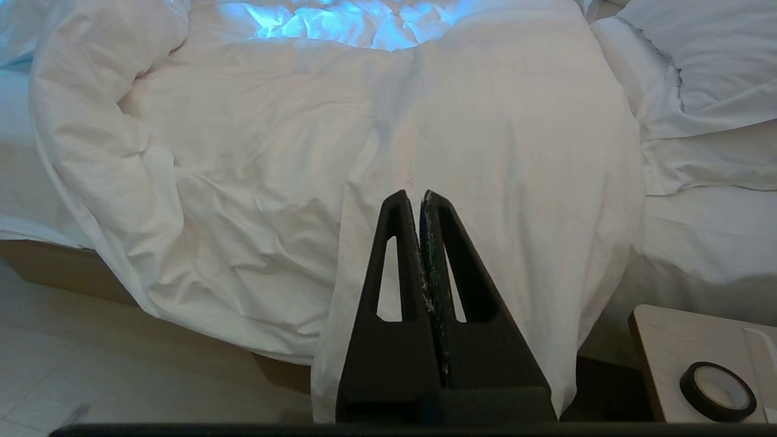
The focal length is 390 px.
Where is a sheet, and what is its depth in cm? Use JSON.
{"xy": [233, 135], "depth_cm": 62.0}
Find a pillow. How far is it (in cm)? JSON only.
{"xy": [713, 35], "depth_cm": 56.7}
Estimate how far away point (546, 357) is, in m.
0.430
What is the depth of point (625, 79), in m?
0.681
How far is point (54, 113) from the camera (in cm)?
50.7
